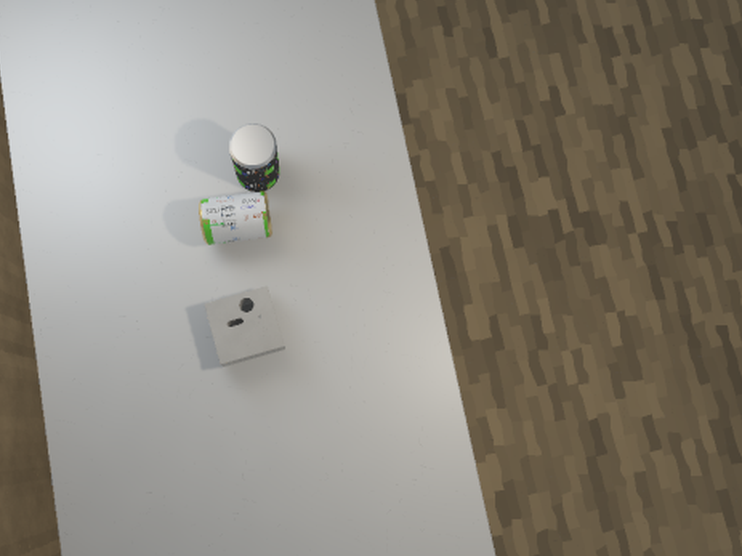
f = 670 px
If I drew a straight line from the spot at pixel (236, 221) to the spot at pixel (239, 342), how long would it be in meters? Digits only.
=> 0.19
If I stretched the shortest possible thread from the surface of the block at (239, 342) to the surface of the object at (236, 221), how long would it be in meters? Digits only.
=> 0.08
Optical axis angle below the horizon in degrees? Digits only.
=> 76
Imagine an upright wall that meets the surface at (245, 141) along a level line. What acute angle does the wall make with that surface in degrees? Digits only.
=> 90
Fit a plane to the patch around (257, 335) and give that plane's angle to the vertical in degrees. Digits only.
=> 90
